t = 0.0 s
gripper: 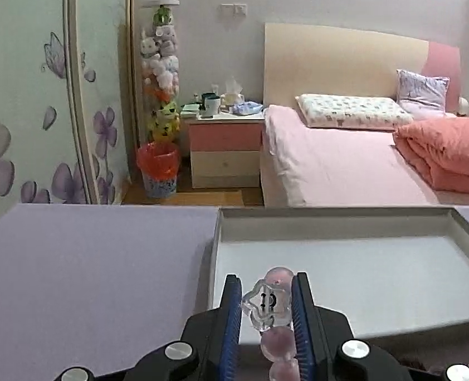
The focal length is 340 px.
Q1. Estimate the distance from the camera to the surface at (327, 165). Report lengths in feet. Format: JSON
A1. {"estimate_ft": 4.5}

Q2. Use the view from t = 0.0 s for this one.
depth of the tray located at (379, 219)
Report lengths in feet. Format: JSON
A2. {"estimate_ft": 1.4}

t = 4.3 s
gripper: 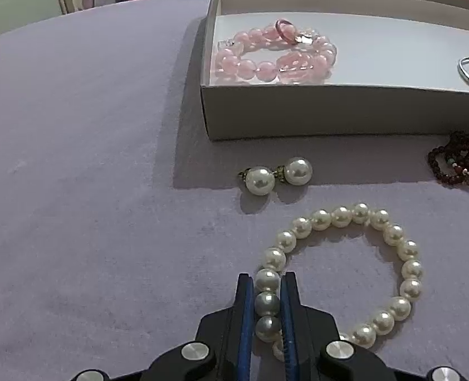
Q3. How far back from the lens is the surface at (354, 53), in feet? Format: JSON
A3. {"estimate_ft": 0.8}

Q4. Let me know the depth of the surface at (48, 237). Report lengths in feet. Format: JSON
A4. {"estimate_ft": 0.5}

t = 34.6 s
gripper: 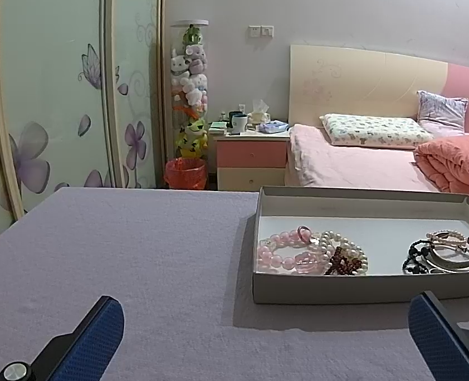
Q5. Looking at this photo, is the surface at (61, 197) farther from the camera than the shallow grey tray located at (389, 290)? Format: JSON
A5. {"estimate": true}

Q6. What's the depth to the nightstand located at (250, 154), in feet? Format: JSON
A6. {"estimate_ft": 6.9}

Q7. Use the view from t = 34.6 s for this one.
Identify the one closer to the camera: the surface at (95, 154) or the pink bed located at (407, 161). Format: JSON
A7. {"estimate": "surface at (95, 154)"}

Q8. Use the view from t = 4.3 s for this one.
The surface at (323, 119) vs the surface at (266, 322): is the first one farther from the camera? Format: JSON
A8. {"estimate": true}

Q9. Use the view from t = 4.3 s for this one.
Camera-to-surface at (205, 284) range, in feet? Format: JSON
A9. {"estimate_ft": 0.4}

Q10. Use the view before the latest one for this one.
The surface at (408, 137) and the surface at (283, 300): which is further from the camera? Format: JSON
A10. {"estimate": "surface at (408, 137)"}

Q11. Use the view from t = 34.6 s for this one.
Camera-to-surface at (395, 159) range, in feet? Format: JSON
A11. {"estimate_ft": 5.5}

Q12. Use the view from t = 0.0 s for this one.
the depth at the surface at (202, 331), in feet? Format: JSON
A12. {"estimate_ft": 0.3}

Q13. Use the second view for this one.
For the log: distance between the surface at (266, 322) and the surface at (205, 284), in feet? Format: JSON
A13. {"estimate_ft": 0.1}

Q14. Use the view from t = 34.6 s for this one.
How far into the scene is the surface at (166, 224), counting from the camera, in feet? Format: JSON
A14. {"estimate_ft": 1.5}

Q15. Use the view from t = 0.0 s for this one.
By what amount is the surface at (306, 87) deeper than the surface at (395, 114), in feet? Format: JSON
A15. {"estimate_ft": 1.1}

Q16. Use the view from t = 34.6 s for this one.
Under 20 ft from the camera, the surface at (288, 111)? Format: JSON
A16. {"estimate": true}

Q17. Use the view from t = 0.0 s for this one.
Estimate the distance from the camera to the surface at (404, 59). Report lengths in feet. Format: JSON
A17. {"estimate_ft": 6.7}

